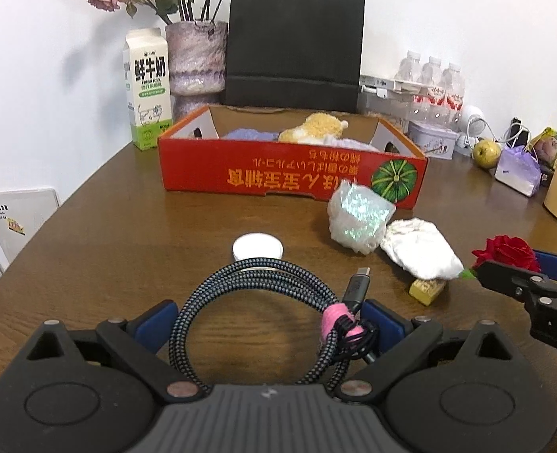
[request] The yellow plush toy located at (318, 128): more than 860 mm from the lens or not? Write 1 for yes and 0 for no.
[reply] 0
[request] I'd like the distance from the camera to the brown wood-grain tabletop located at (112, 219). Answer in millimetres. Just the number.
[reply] 297
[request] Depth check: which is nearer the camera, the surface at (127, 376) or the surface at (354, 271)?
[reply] surface at (127, 376)
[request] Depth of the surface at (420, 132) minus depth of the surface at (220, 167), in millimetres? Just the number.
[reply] 211
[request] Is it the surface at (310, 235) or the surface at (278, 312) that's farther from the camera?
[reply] surface at (310, 235)
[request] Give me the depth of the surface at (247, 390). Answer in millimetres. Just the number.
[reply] 59
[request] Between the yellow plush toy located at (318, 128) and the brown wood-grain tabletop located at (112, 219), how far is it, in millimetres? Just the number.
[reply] 296
